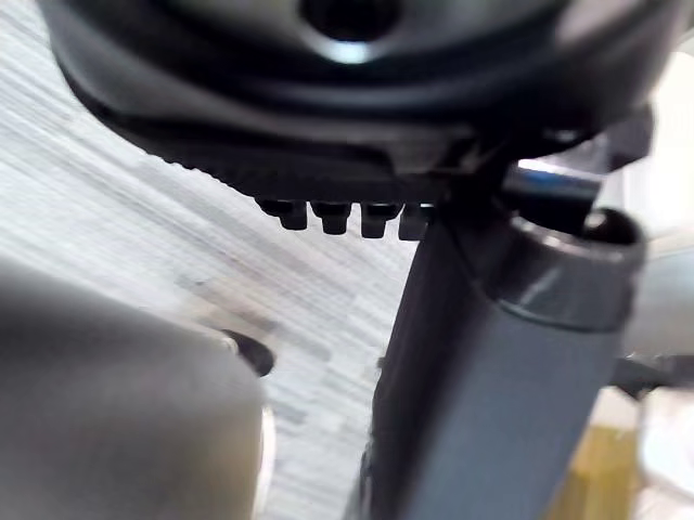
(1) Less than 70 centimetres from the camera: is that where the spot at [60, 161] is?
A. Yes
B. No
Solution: A
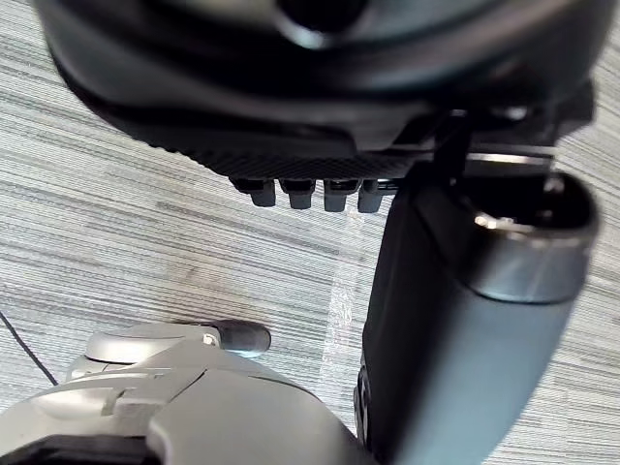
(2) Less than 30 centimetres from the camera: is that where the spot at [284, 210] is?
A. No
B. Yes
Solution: A
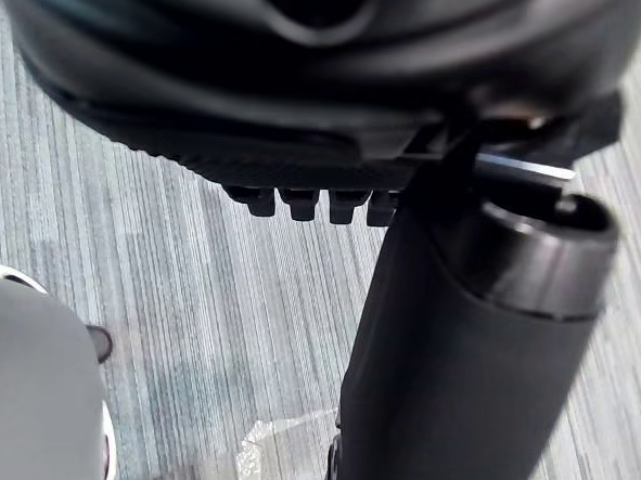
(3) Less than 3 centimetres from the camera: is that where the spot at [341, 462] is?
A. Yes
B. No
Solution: B
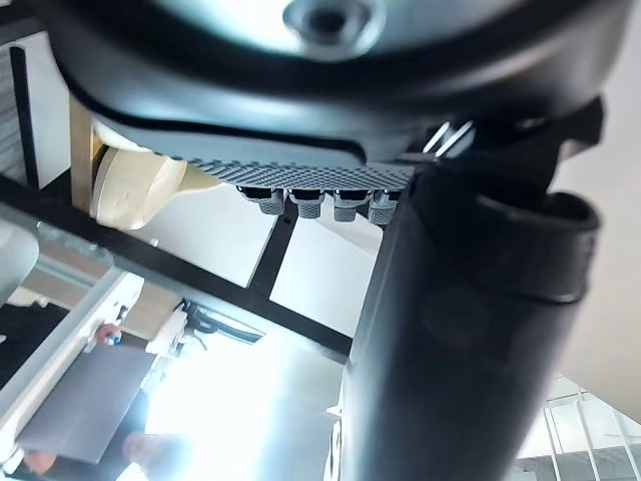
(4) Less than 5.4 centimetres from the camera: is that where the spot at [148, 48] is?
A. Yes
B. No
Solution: A
